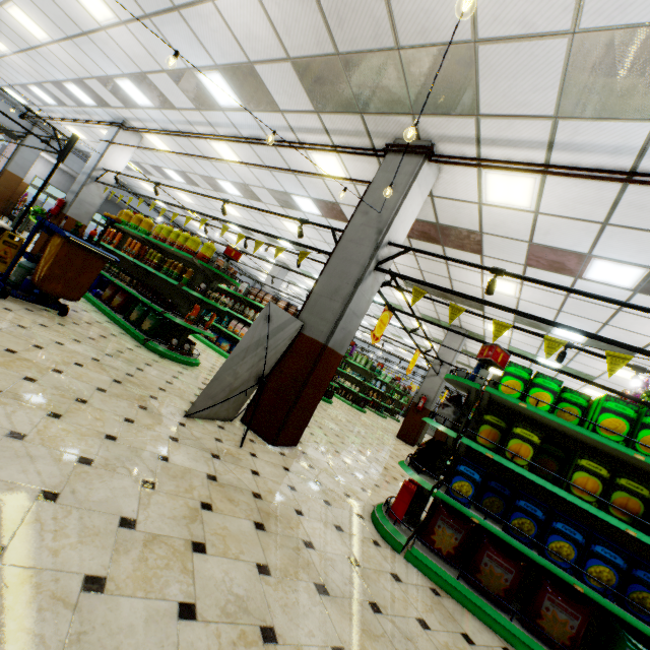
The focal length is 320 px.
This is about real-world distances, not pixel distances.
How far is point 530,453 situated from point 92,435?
3858 mm

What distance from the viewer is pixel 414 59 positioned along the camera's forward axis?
12.7 ft

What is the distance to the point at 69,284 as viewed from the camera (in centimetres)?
469

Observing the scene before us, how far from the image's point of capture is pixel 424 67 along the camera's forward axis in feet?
12.8

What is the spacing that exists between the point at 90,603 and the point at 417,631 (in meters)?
2.12

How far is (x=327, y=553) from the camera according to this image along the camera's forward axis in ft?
8.69

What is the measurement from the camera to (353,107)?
5.02m

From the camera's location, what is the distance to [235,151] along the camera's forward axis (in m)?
8.41

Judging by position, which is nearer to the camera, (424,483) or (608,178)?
(424,483)

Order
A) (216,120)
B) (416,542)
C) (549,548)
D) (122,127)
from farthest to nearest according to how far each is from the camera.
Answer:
(122,127)
(216,120)
(416,542)
(549,548)

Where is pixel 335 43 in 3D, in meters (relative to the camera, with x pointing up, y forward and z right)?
(3.62, 4.17, 0.14)

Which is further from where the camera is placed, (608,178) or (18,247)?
(18,247)

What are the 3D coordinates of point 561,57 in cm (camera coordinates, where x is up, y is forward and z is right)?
(258, 314, 228)

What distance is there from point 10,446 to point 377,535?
3228 millimetres

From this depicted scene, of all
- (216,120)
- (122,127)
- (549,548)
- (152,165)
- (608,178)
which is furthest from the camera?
(152,165)

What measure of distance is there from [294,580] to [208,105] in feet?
27.4

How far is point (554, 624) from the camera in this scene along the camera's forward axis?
2713 mm

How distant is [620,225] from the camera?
4.62 metres

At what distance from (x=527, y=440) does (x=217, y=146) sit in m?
9.36

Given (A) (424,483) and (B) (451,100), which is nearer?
(A) (424,483)

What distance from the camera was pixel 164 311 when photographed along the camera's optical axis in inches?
244

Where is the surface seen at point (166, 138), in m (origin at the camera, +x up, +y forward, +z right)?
(5.67, 9.88, -4.83)

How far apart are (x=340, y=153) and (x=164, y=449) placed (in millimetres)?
5826
